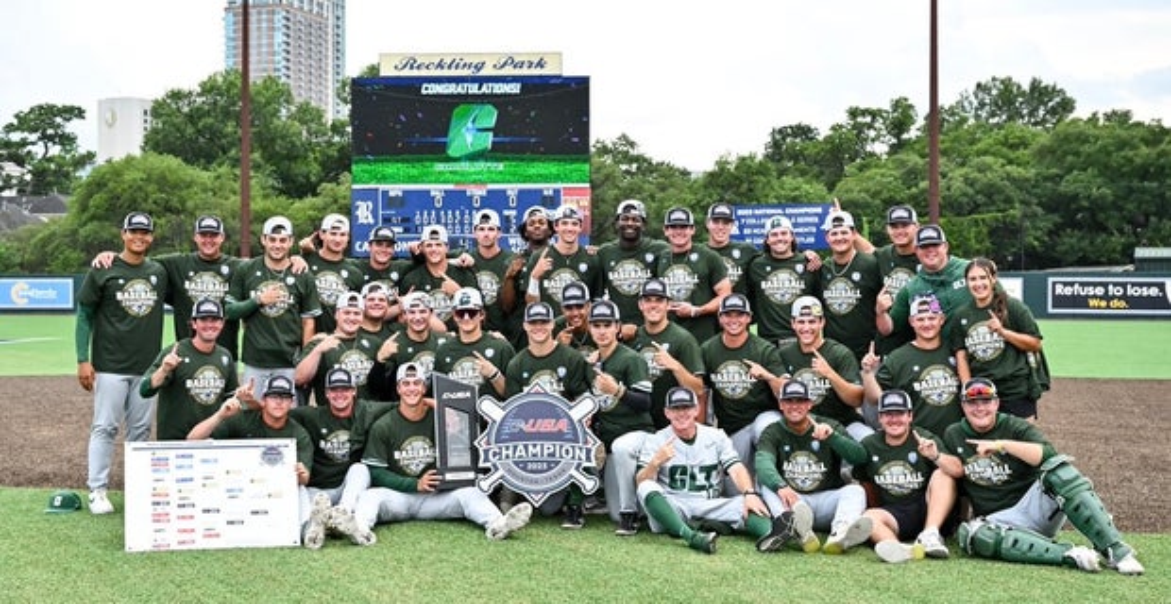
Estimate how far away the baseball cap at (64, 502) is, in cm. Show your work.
Endpoints: (46, 506), (82, 504)
True size ≈ 24.9 cm
Apparent size = √((82 − 46)² + (506 − 504)²) = 36 px
Focal length ≈ 1260 px
Distance from the camera = focal length × true size / apparent size = 1260 × 24.9 / 36 = 871.5 cm
